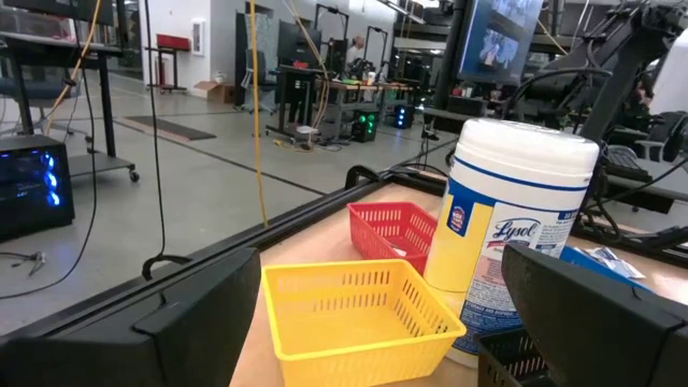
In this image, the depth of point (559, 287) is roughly 0.08 m.
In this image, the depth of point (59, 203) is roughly 1.73 m.
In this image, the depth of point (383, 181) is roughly 0.77 m.
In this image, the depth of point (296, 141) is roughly 3.59 m.
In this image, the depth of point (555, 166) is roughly 0.23 m.
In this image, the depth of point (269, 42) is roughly 3.87 m.
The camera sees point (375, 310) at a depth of 0.36 m.
